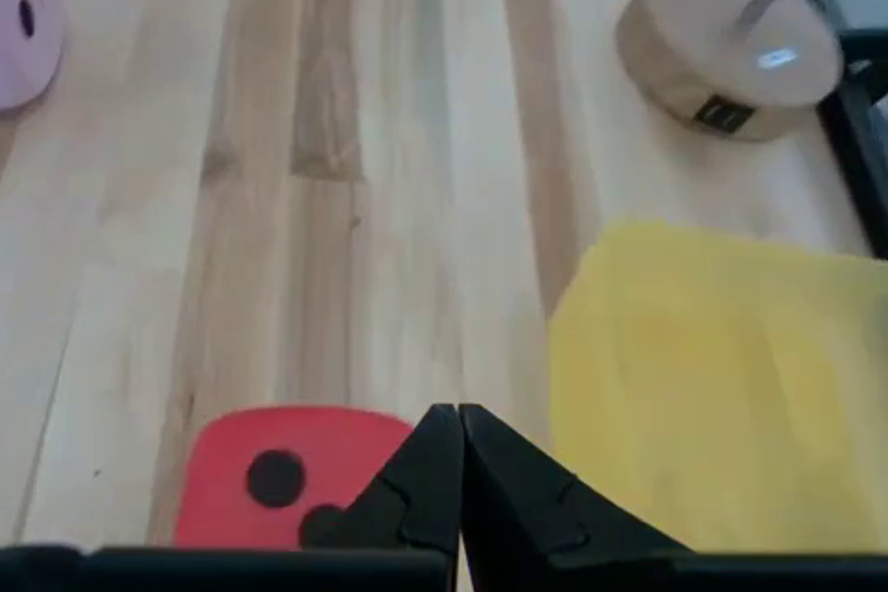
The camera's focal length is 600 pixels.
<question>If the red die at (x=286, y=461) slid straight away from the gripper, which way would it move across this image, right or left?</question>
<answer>Left.</answer>
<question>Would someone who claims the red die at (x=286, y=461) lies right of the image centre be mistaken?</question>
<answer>Yes.</answer>
